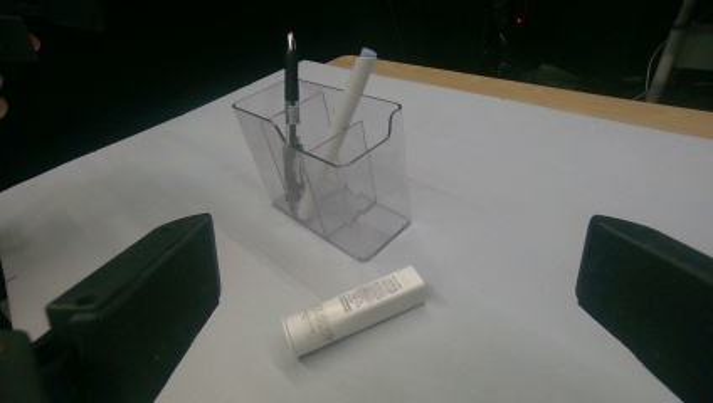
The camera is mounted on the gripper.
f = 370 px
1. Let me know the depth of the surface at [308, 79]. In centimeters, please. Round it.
61cm
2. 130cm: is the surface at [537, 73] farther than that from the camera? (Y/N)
Y
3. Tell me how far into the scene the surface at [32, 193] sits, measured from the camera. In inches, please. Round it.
17in
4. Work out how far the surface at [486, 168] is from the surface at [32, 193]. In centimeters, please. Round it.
52cm
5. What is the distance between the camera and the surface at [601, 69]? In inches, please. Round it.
62in
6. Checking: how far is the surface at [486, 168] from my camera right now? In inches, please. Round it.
13in
